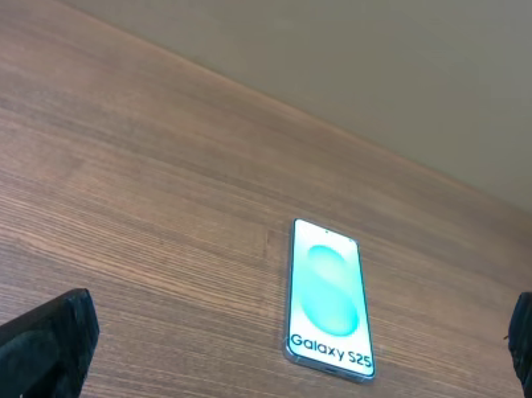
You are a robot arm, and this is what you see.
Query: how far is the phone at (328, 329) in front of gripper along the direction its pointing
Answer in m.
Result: 0.156 m
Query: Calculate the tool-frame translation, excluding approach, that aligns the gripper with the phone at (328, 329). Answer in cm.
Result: right by 1.4 cm; down by 17.7 cm
